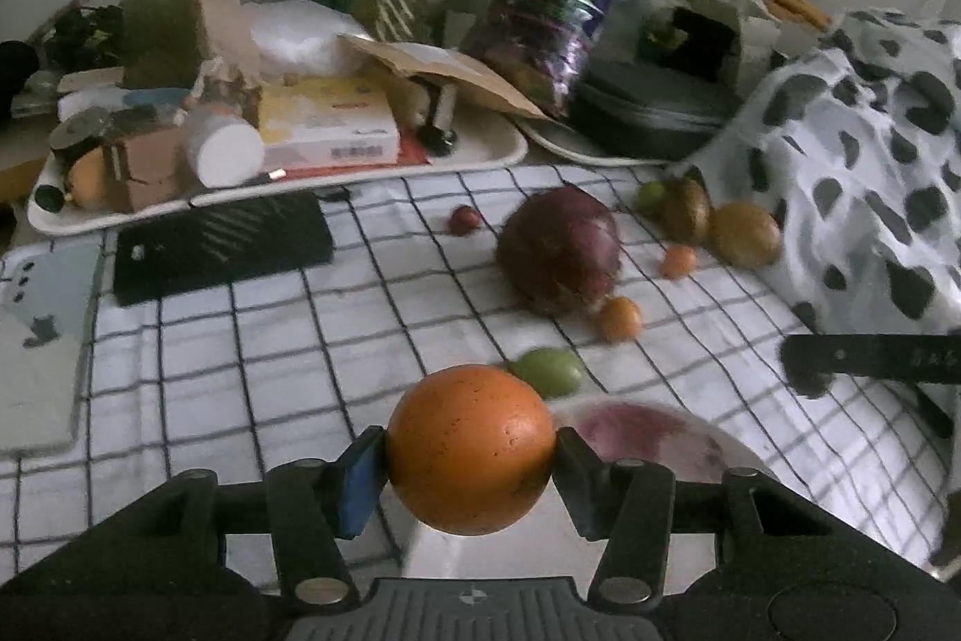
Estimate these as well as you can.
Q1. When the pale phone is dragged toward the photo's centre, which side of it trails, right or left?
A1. left

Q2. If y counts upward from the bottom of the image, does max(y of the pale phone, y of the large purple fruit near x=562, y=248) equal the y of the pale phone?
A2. no

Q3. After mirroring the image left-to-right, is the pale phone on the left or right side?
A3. right

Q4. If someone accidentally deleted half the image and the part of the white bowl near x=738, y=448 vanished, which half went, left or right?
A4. right

